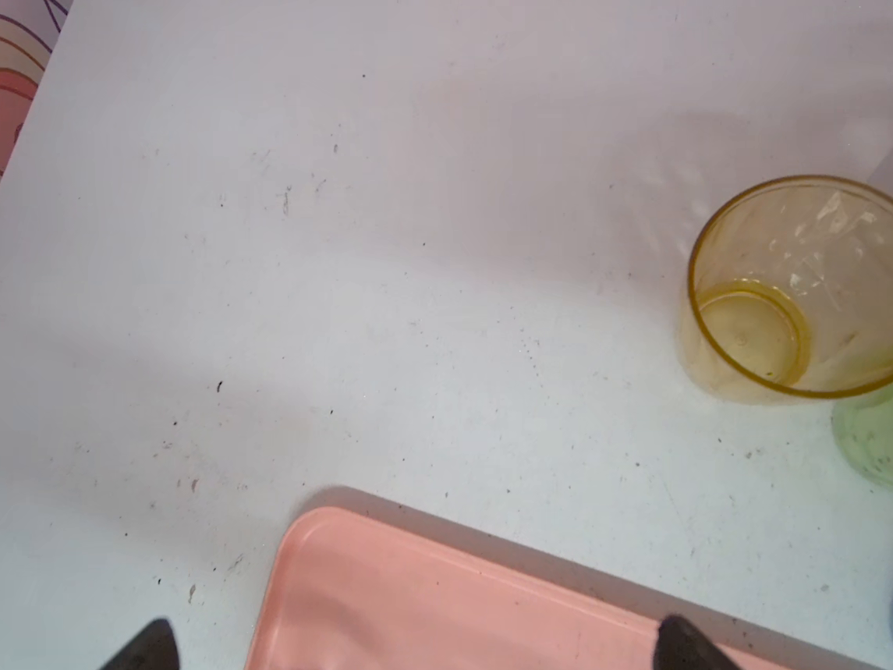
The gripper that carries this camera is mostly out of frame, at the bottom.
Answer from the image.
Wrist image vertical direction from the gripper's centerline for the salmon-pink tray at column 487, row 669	down
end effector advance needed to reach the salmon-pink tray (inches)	5
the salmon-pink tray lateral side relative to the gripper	right
